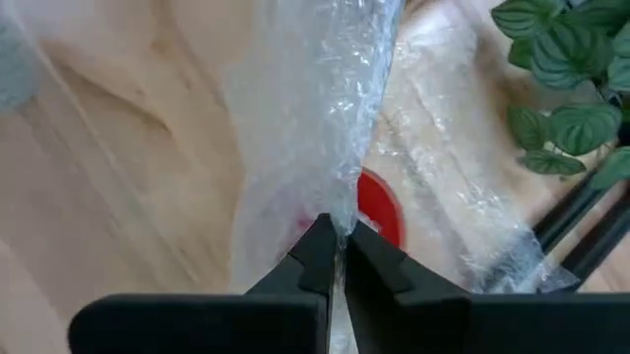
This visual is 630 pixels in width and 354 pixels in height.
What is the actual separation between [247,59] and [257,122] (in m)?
0.065

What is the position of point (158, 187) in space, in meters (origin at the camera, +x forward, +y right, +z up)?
(0.252, -0.124, -0.007)

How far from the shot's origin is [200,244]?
0.258 metres

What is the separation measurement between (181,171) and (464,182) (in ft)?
0.960

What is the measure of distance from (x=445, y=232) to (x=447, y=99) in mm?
150

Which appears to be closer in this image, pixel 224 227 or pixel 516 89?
pixel 224 227

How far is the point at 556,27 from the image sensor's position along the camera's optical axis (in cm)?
26.7

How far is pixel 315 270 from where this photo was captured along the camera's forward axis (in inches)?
2.65

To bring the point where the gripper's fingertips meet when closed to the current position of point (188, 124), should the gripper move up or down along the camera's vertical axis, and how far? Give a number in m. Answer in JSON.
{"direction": "up", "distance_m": 0.063}

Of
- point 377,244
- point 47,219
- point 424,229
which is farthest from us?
point 424,229

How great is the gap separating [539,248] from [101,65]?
485 mm

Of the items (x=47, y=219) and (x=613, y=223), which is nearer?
(x=47, y=219)

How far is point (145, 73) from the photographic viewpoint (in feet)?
0.848

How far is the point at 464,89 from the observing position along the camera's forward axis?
37.4 cm

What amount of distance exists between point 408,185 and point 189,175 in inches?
8.33

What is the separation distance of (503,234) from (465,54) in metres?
0.217

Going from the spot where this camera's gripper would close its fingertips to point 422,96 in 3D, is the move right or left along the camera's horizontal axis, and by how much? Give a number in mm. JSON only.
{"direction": "right", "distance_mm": 109}

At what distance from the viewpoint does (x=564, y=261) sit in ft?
1.243

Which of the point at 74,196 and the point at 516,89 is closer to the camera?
the point at 74,196

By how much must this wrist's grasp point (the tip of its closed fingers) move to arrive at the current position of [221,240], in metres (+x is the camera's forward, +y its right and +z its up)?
(0.155, -0.087, -0.033)

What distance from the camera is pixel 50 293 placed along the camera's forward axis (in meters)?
0.222

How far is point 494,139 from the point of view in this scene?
380 mm

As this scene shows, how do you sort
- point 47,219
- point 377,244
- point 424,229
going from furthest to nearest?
point 424,229, point 47,219, point 377,244

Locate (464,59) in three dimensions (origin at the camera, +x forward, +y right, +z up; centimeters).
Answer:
(37.9, 17.8, 14.2)

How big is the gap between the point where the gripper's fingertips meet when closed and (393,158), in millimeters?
234

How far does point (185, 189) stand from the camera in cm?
25.9

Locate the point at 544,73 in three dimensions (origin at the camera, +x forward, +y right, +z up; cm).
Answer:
(28.7, 20.8, 9.5)
